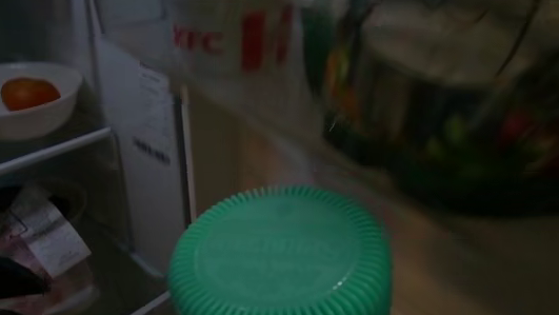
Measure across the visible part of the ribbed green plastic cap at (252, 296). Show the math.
Actual span: about 3.2 cm
Edge pixels: (172, 296), (390, 296)
Span in pixels = 390 - 172 = 218 px
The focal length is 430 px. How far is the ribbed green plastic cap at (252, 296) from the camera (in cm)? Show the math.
Depth = focal length * actual span / span in pixels = 430 * 3.2 / 218 = 6.3 cm
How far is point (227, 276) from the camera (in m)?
0.061
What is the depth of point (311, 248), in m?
0.063
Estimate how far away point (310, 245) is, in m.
0.064
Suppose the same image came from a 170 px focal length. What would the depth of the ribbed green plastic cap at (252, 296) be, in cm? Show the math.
Depth = focal length * actual span / span in pixels = 170 * 3.2 / 218 = 2.5 cm
